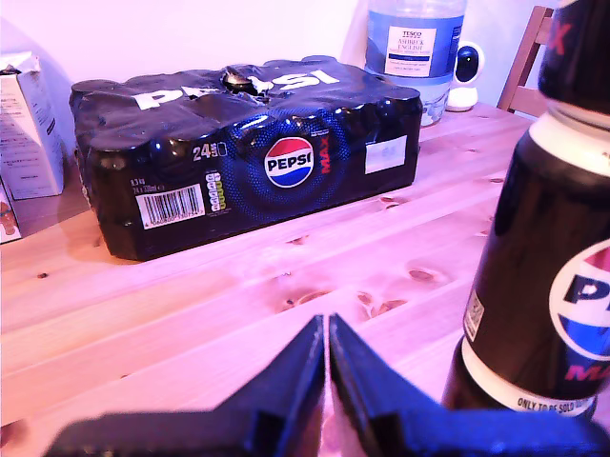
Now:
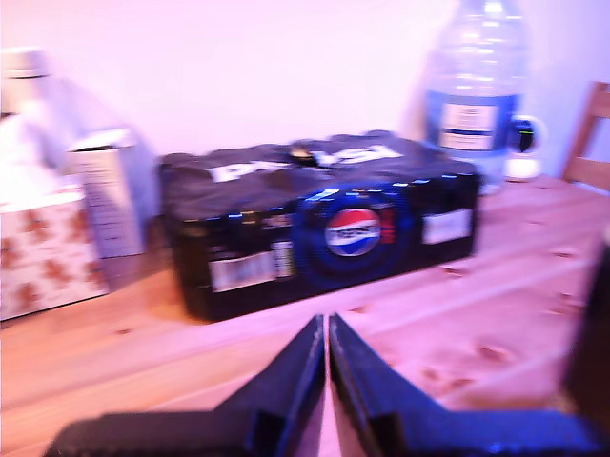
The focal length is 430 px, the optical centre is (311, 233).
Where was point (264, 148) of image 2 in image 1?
[192, 73]
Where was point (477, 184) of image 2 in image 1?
[417, 111]
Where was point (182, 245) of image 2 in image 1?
[99, 177]
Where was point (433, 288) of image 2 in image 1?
[371, 218]
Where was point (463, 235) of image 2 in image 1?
[401, 163]
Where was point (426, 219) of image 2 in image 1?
[366, 147]
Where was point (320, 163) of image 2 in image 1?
[254, 89]
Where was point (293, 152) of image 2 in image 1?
[224, 78]
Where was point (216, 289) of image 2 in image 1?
[144, 226]
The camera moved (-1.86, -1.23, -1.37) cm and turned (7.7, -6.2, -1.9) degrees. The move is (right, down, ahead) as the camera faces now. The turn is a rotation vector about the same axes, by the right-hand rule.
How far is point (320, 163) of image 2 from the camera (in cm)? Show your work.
In image 1: (254, 89)
Lens distortion: small
Corrected for the turn = (254, 89) rotated by (-7.7, 6.2, 1.9) degrees = (306, 151)
Disparity in x = 306 − 320 = -14 px
Pixels from centre = 306 − 311 = -5 px
Depth = (focal length × move right − pixels from centre × move ahead) ÷ disparity = (430 × (-1.86) − (-5) × (-1.37)) ÷ (-14) = (-799.8 − 6.85) ÷ (-14) = -806.65 ÷ (-14) = 57.6 cm
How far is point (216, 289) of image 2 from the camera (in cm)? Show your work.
In image 1: (144, 226)
Lens distortion: small
Corrected for the turn = (144, 226) rotated by (-7.7, 6.2, 1.9) degrees = (194, 279)
Disparity in x = 194 − 216 = -22 px
Pixels from centre = 194 − 311 = -117 px
Depth = (focal length × move right − pixels from centre × move ahead) ÷ disparity = (430 × (-1.86) − (-117) × (-1.37)) ÷ (-22) = (-799.8 − 160.29) ÷ (-22) = -960.09 ÷ (-22) = 43.6 cm
